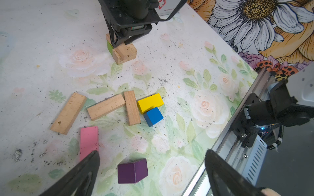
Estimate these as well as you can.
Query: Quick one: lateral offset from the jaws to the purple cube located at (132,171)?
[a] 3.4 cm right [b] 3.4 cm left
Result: b
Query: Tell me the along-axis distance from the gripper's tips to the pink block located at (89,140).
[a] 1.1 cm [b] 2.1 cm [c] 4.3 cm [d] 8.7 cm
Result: d
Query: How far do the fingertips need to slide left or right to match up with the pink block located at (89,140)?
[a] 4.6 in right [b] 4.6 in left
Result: b
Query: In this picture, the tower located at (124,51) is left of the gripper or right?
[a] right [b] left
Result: b
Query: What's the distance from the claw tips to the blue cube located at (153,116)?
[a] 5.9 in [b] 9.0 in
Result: a
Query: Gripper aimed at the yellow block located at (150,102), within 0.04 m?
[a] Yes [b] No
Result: b
